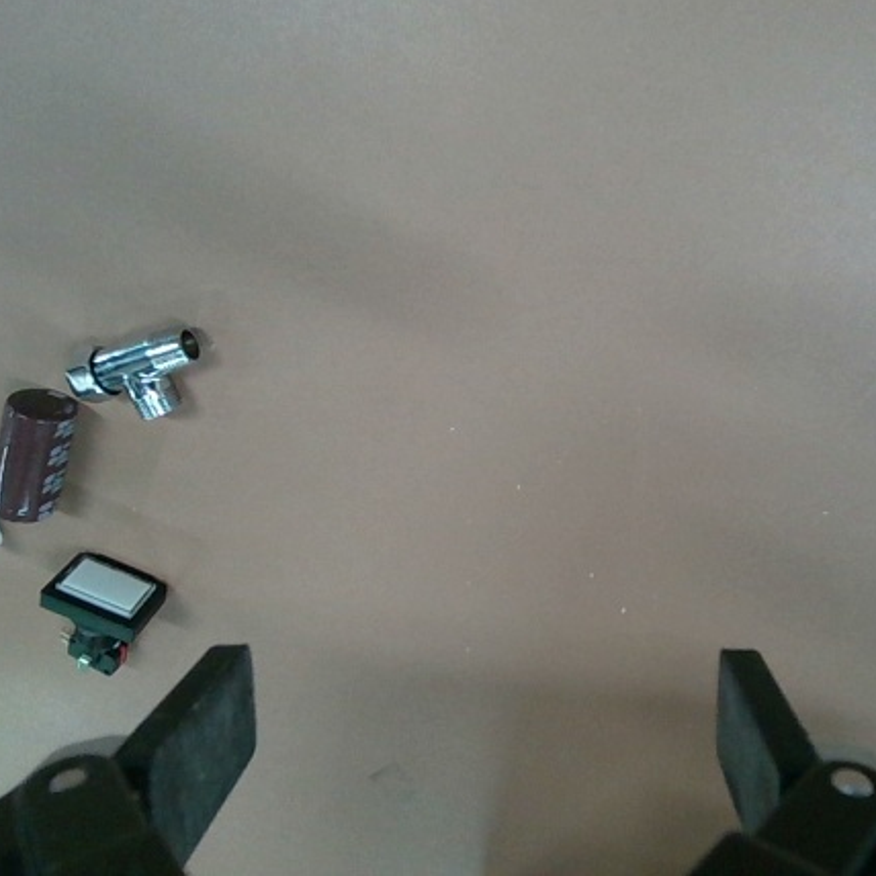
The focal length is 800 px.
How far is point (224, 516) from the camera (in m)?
0.405
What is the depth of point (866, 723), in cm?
41.3
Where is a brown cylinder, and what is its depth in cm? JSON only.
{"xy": [33, 441], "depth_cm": 37.2}
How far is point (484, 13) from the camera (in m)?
0.319
